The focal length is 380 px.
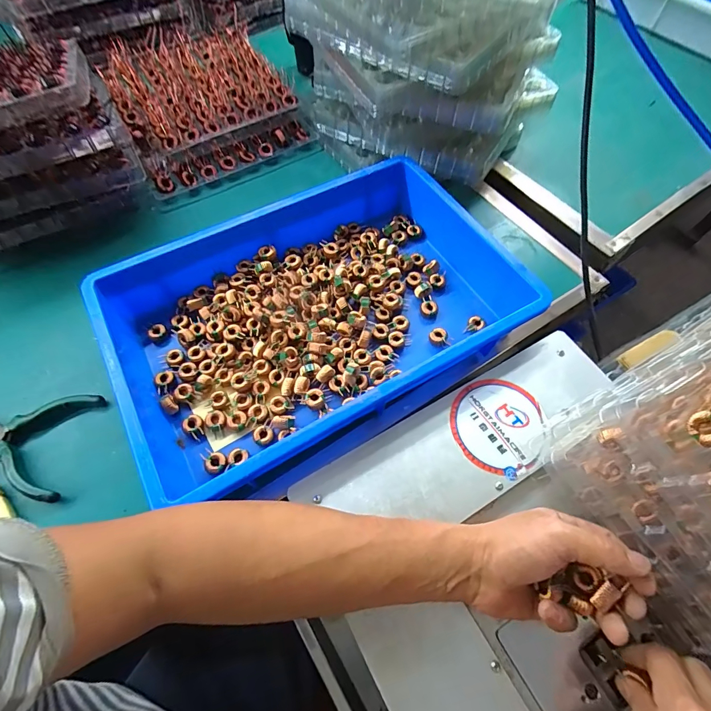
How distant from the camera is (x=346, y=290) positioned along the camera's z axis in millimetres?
474

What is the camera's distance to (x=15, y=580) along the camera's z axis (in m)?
0.205

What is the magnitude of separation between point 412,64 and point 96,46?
0.595m

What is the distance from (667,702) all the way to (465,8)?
2.120 feet

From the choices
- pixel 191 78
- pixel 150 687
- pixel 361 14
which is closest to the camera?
pixel 150 687

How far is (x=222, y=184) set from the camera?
0.596 metres

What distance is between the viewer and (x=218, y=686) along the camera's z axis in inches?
14.97

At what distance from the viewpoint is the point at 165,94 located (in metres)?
0.636

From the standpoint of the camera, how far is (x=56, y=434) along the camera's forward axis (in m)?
0.414

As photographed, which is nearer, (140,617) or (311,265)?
(140,617)

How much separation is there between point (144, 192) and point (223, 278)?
20.5 cm

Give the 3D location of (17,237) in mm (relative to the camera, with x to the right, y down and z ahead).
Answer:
(-434, -152, 491)

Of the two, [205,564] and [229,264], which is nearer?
[205,564]

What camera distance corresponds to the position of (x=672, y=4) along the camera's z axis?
77.4cm

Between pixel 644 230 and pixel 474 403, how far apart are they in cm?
41.4

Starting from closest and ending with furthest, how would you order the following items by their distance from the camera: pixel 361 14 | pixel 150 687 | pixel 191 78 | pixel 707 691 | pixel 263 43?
pixel 707 691 → pixel 150 687 → pixel 361 14 → pixel 191 78 → pixel 263 43

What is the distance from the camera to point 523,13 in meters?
0.444

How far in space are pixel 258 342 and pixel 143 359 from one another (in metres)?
0.138

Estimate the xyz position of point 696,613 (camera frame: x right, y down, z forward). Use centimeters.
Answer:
(26.5, 20.1, 29.7)

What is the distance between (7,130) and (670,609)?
0.769m

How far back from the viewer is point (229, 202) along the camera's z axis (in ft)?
1.995

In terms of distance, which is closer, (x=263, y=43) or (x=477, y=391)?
(x=477, y=391)

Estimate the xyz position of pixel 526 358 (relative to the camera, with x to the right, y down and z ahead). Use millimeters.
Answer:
(187, 3, 418)
